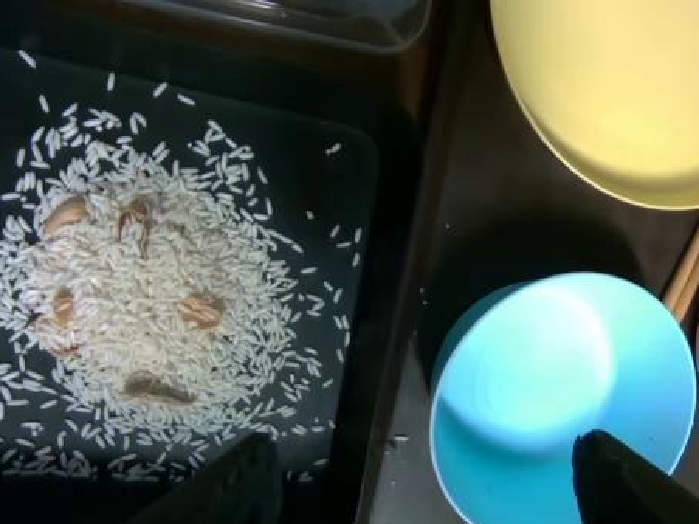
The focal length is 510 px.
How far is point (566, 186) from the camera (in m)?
0.24
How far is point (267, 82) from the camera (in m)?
0.20
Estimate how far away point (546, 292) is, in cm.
23.5
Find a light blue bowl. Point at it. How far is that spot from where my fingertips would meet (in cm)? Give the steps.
Where the fingertips would meet: at (418, 458), depth ≈ 9.5 cm
Light blue bowl: at (563, 363), depth ≈ 25.1 cm
Ahead = object depth − fingertip depth = 25.1 − 9.5 = 15.6 cm
Right of the fingertips ≈ 7.0 cm
Down from the fingertips ≈ 0.8 cm
Distance = √(ahead² + right² + down²) = √(15.6² + 7.0² + 0.8²) = 17.1 cm
